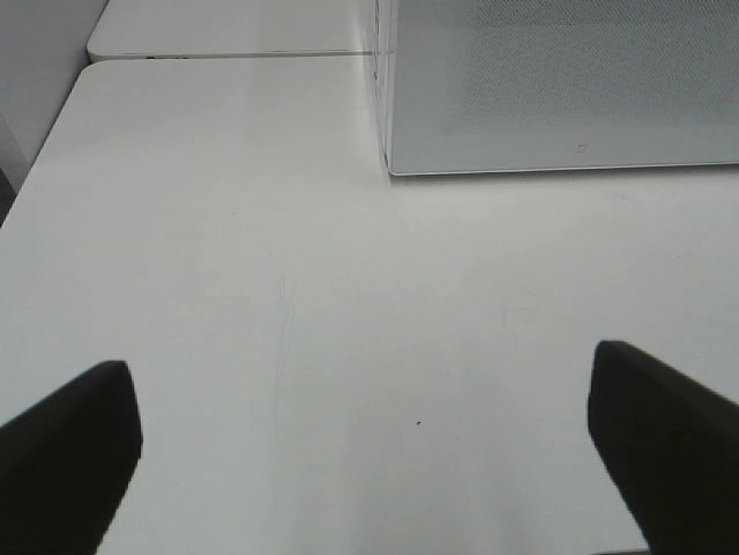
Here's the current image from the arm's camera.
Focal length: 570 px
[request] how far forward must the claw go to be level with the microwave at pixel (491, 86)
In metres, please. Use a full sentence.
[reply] The gripper's remaining advance to be level with the microwave at pixel (491, 86) is 0.377 m.
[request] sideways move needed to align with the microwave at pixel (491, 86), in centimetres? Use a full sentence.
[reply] The lateral move that lines the hand up with the microwave at pixel (491, 86) is 10.6 cm to the right.
